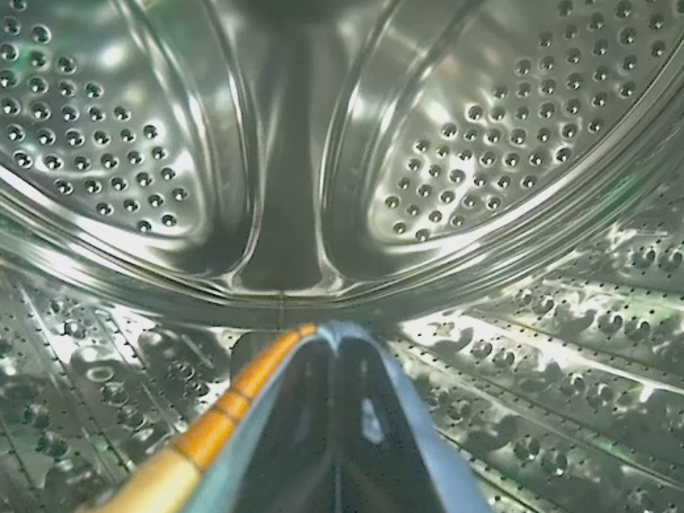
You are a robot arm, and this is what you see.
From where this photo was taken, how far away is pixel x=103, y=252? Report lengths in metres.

0.403 m

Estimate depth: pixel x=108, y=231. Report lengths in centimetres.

40.1 cm

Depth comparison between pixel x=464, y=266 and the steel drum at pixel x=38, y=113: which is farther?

pixel x=464, y=266

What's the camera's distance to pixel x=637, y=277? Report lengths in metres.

0.362 m

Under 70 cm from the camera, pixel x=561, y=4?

yes

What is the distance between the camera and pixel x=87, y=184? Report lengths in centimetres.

38.8 cm

